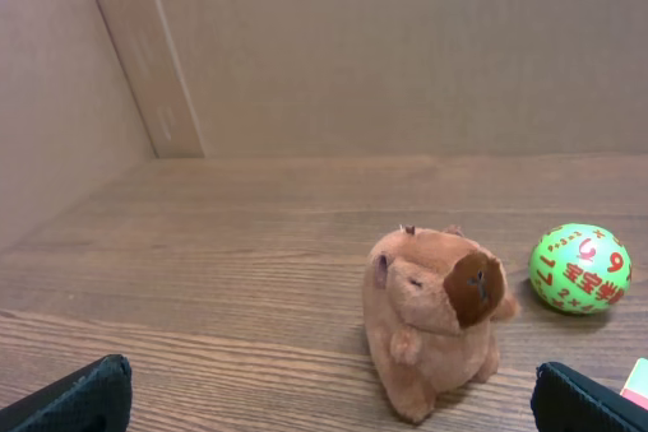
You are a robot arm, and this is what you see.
(1) I'd like to know the width of the brown plush animal at 433,316. In centimetres, please. Number only.
Solution: 8.9
(2) distance camera the brown plush animal at 433,316
In centimetres, please. Number only.
Solution: 21.5
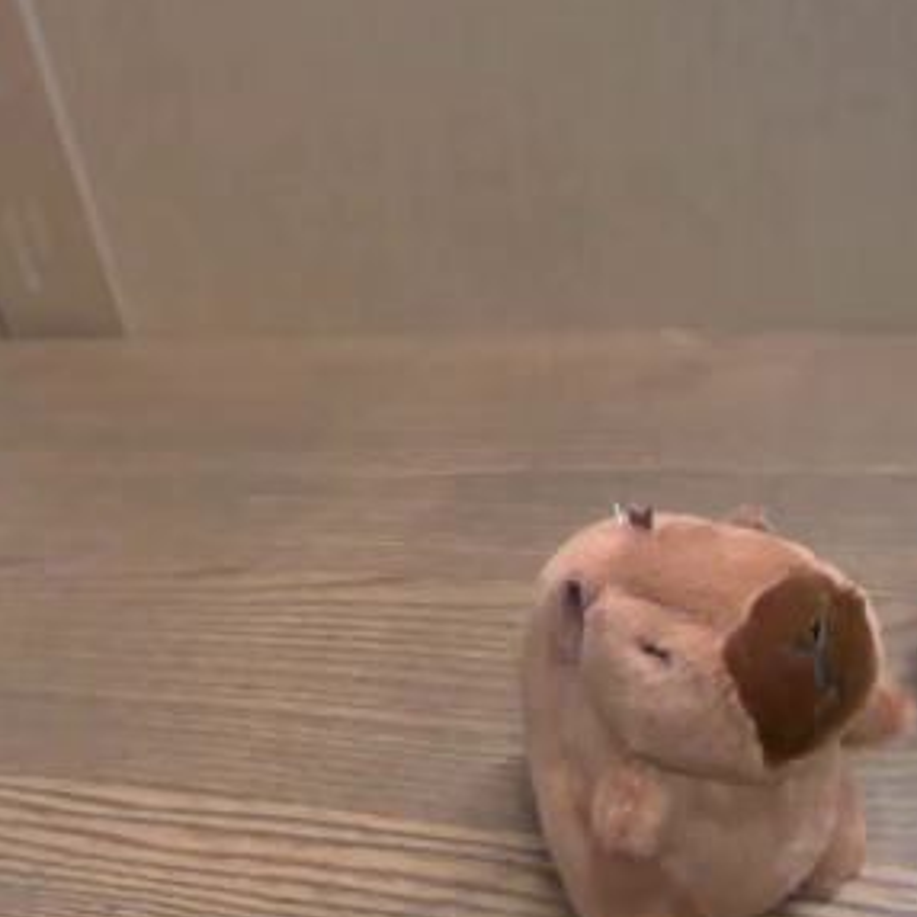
(3) distance camera the brown plush animal at 710,735
In centimetres, please. Number only.
Solution: 21.4
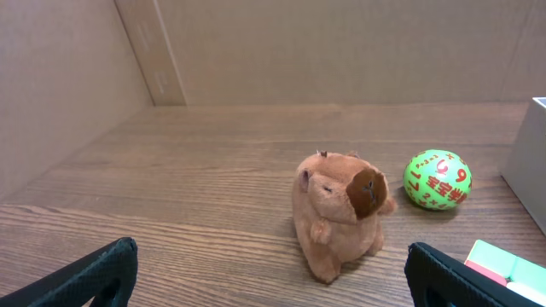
(4) distance camera the capybara at 339,211
In centimetres, please. Number only.
Solution: 21.5
